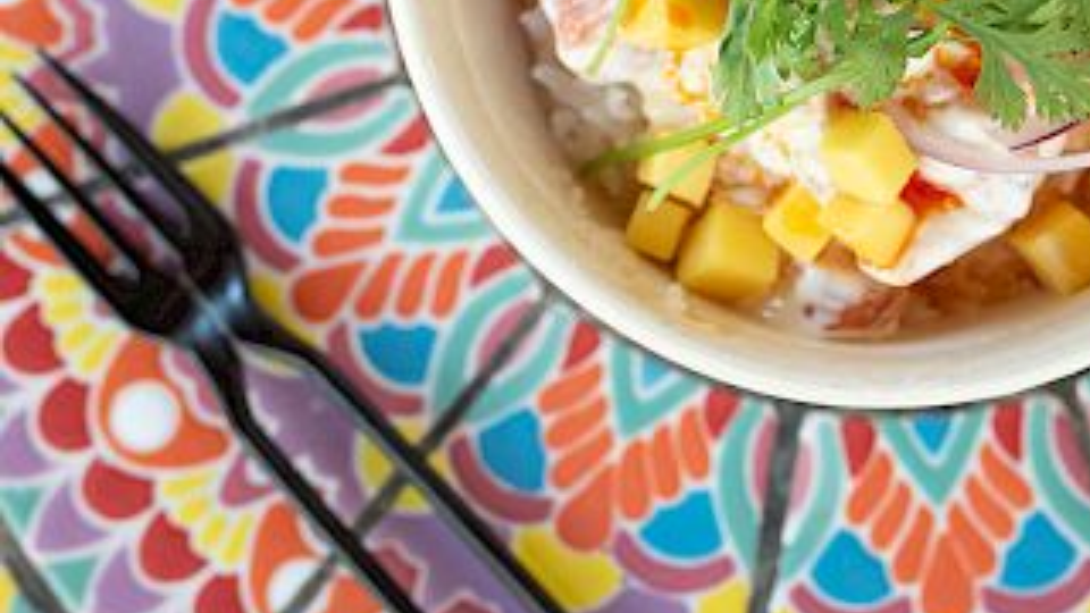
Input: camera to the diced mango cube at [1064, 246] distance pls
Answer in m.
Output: Approximately 0.434 m
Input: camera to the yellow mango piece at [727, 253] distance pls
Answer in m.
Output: Approximately 0.433 m
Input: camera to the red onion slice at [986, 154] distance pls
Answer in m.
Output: Approximately 0.413 m
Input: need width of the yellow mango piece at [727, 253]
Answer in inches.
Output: Approximately 0.5 in
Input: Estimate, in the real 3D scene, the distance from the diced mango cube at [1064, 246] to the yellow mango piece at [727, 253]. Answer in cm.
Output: Approximately 4.9 cm
